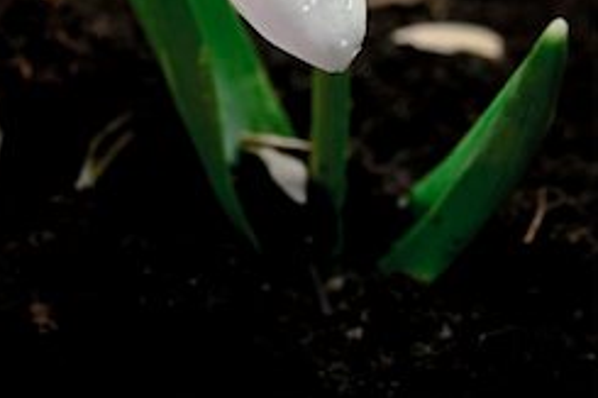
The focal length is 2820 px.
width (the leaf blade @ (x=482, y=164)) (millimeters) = 6
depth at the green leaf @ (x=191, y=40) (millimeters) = 230
